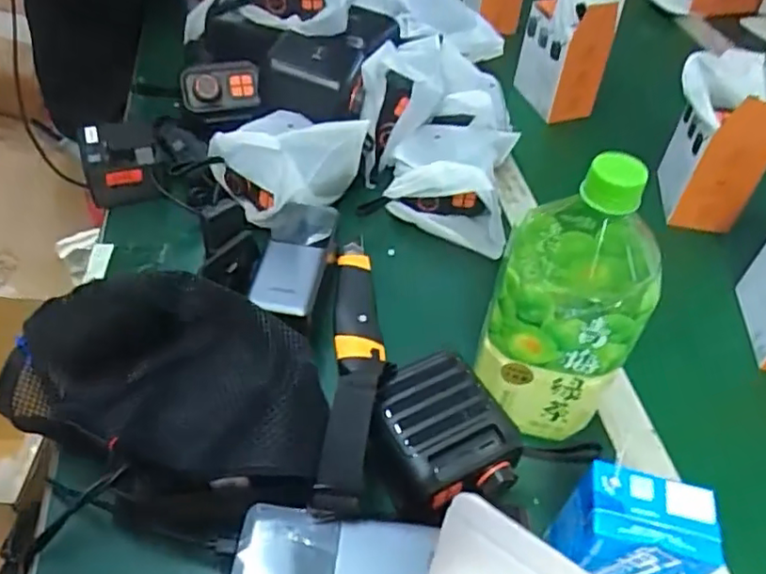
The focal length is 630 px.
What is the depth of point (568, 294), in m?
0.365
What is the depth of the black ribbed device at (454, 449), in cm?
42.9
